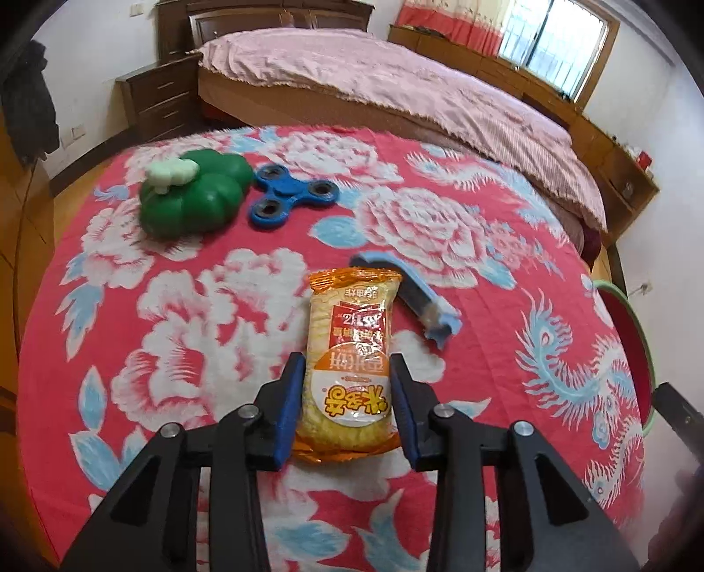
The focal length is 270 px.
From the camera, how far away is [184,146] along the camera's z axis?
8.86 inches

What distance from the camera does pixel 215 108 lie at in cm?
106.3

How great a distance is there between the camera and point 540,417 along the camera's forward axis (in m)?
0.13

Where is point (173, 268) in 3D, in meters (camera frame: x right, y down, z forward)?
(-0.112, -0.015, 0.147)

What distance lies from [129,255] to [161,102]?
4.923ft

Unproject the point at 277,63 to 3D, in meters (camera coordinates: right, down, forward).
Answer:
(-0.290, -0.930, 0.782)

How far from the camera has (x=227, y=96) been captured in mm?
951

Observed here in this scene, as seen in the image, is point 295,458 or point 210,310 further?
point 210,310

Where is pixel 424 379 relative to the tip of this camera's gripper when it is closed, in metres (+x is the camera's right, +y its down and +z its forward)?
(0.041, 0.013, 0.007)

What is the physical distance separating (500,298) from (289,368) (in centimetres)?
15.8

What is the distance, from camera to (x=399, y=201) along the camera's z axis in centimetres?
21.8

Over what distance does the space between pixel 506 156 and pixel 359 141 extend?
548 mm

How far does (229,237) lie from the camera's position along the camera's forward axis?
16.7 centimetres

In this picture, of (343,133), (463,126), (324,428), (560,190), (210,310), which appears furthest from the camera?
(463,126)

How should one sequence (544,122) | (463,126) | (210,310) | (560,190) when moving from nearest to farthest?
(210,310) < (560,190) < (463,126) < (544,122)

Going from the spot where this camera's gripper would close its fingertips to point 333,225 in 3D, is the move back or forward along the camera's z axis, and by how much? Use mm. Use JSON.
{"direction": "forward", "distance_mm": 58}

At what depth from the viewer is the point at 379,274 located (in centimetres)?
14.1

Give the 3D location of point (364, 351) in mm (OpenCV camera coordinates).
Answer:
(7, 26, 115)

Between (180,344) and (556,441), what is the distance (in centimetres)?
24.5

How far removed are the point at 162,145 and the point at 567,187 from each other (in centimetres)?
85.6

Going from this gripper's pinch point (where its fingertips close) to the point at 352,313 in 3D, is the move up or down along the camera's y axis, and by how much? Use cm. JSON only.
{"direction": "up", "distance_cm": 2.4}

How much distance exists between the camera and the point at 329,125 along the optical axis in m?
0.79

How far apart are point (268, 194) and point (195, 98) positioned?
155.8 centimetres

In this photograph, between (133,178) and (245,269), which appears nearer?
(245,269)

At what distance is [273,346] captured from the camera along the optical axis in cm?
13.4

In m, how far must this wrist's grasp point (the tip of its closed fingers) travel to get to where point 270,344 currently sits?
0.04

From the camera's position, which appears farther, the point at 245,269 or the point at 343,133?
the point at 343,133
